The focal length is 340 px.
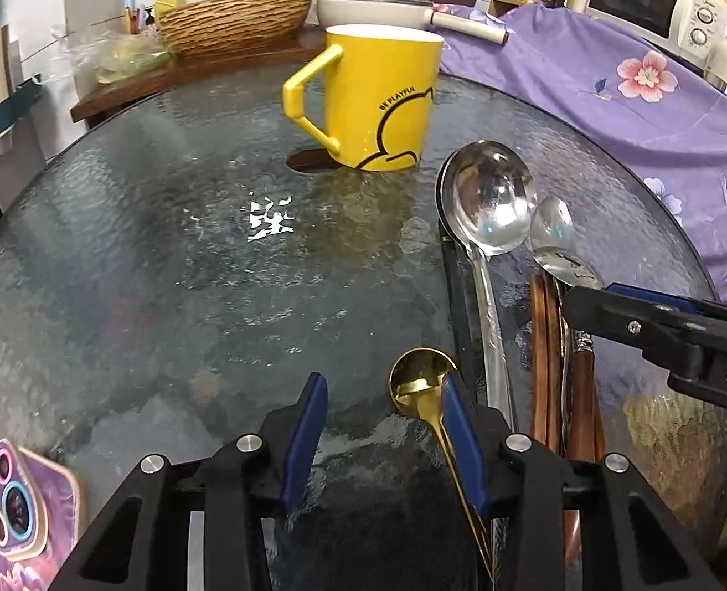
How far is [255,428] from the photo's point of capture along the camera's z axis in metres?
0.125

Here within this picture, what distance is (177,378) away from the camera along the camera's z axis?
136mm

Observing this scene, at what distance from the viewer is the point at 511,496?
0.060 meters

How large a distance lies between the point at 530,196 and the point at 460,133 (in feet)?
0.572

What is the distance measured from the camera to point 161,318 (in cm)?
15.5

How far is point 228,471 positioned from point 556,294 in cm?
17.3

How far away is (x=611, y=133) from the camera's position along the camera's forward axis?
486 millimetres

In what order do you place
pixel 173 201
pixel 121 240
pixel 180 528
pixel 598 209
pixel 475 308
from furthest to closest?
pixel 598 209 > pixel 173 201 > pixel 121 240 > pixel 475 308 > pixel 180 528

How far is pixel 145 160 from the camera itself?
0.853ft

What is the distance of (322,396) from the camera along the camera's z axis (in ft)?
0.354

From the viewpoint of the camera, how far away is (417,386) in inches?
5.20

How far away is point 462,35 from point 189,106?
0.620m

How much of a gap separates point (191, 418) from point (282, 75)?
48.9 centimetres

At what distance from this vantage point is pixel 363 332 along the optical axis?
158 millimetres

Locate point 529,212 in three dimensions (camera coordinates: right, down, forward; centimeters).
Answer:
(9.7, -4.9, 17.8)

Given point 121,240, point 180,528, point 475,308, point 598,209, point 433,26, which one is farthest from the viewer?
point 433,26

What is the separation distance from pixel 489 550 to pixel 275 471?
0.085 metres

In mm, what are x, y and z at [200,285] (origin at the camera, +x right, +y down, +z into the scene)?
(-89, -5, 170)

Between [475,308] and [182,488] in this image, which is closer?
[182,488]

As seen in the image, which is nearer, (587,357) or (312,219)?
(587,357)

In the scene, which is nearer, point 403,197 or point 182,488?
point 182,488

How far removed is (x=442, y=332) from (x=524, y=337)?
4.4cm

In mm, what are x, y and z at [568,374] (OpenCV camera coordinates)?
(93, 37, 131)
